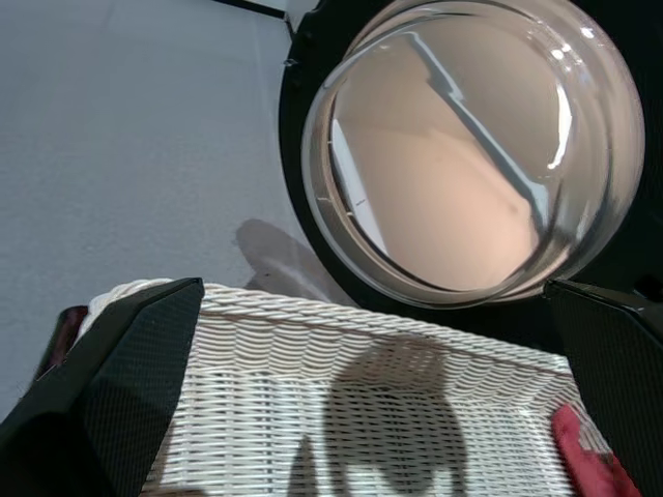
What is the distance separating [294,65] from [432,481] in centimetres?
40.1

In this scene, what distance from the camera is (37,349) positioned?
48.5cm

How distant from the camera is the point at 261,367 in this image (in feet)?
0.955

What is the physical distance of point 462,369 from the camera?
338 millimetres

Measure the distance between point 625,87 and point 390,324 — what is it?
0.226m

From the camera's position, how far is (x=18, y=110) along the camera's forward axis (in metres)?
0.733

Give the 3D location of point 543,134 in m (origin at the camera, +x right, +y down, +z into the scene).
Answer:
(0.154, -0.086, 0.288)

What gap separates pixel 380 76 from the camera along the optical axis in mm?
338

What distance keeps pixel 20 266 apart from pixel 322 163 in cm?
45.5

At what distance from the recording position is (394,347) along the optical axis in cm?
30.9

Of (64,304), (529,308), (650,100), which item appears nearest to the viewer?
(650,100)

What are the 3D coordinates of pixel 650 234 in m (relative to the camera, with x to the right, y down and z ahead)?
(0.239, -0.014, 0.296)

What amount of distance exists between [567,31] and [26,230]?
0.691 meters

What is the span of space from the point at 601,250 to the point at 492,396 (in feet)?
0.514

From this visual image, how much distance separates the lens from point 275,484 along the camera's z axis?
0.236 meters

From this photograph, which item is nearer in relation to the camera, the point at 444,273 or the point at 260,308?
the point at 260,308

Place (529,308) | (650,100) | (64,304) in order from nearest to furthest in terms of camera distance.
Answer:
(650,100), (529,308), (64,304)

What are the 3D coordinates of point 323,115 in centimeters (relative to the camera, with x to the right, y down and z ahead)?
(-0.5, -12.8, 37.6)

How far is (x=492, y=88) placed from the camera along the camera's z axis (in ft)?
0.965

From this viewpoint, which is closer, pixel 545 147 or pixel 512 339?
pixel 545 147

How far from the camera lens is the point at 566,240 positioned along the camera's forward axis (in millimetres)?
313

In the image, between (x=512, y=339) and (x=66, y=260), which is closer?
(x=512, y=339)

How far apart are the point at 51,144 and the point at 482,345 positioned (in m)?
0.773
